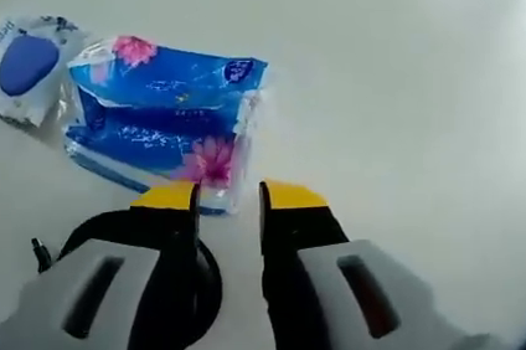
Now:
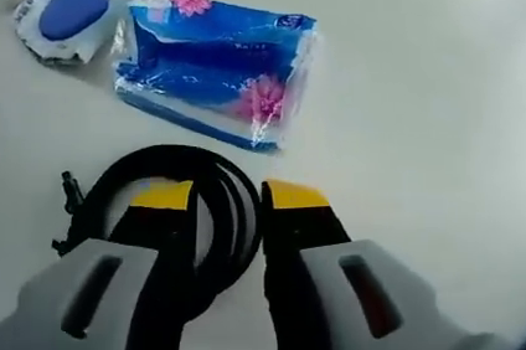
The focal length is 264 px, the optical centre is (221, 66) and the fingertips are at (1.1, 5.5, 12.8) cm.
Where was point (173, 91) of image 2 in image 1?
[122, 156]
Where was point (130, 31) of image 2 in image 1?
[74, 93]
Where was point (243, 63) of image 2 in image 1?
[187, 127]
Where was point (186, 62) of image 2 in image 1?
[133, 124]
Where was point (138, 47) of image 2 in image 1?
[84, 109]
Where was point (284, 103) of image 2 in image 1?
[233, 164]
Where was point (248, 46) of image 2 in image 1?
[186, 113]
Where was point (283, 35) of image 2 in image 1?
[223, 98]
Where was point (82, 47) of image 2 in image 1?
[33, 108]
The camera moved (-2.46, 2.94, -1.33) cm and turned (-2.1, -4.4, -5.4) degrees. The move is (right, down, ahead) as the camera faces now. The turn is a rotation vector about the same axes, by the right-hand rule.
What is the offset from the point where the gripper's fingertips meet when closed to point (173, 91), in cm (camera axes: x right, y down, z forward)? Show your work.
In image 1: (122, 156)
Lens distortion: too large to triangulate
Estimated depth ≈ 17.1 cm
Right of the camera = (x - centre x) * depth / focal length = (173 - 221) * 17.1 / 264 = -3.1 cm
Down from the camera = (y - centre y) * depth / focal length = (91 - 66) * 17.1 / 264 = 1.6 cm
Offset = (right, down, depth) - fingertips = (-3.1, 1.6, 17.1) - (1.1, 5.5, 12.8) = (-4.2, -3.9, 4.3) cm
Between the fingers? no
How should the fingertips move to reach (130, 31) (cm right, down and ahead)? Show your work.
In image 1: (74, 93)
Lens distortion: too large to triangulate
Estimated depth ≈ 18.3 cm
Right of the camera ≈ -6.6 cm
Down from the camera ≈ -2.5 cm
Offset = (right, down, depth) - fingertips = (-6.6, -2.5, 18.3) - (1.1, 5.5, 12.8) = (-7.7, -8.0, 5.5) cm
Between the fingers? no
